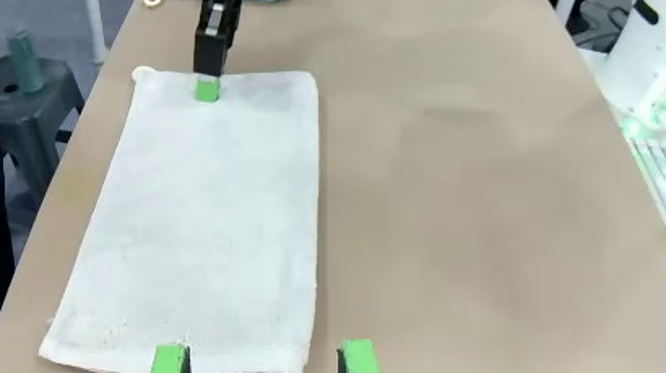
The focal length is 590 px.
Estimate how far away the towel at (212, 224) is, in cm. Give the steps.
Real size: about 18.8 cm
Edges: (94, 211), (315, 237)
Size in pixels = sqrt((315 - 94)^2 + (237 - 211)^2) = 223 px
Depth = focal length * real size / size in pixels = 590 * 18.8 / 223 = 49.7 cm
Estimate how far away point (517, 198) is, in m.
0.519
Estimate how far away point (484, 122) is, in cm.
58.9
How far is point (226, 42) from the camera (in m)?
0.513
